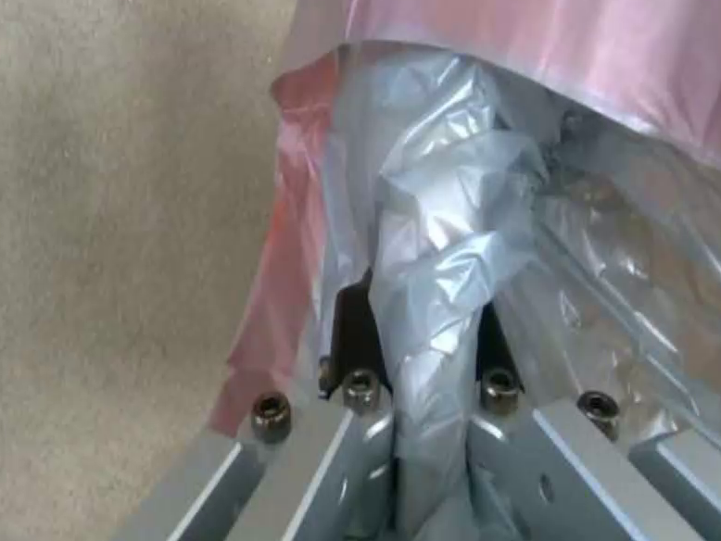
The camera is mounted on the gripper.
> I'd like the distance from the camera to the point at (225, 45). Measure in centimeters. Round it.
33 centimeters
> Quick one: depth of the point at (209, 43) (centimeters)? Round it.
33 centimeters
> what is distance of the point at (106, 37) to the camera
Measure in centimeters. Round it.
32 centimeters
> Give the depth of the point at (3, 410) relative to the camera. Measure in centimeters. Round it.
29 centimeters
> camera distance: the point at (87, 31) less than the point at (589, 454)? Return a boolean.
false
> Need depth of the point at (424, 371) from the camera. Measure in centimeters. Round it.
10 centimeters
